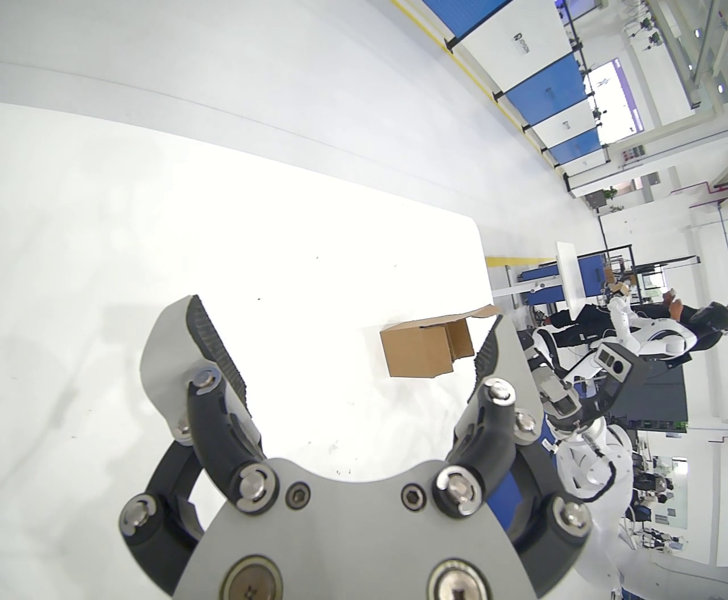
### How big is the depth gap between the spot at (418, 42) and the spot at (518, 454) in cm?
233 cm

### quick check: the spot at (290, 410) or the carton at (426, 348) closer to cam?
the spot at (290, 410)

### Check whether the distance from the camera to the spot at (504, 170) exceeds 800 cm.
no

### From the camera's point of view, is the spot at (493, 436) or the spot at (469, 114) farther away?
the spot at (469, 114)

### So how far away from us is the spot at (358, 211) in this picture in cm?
47 cm

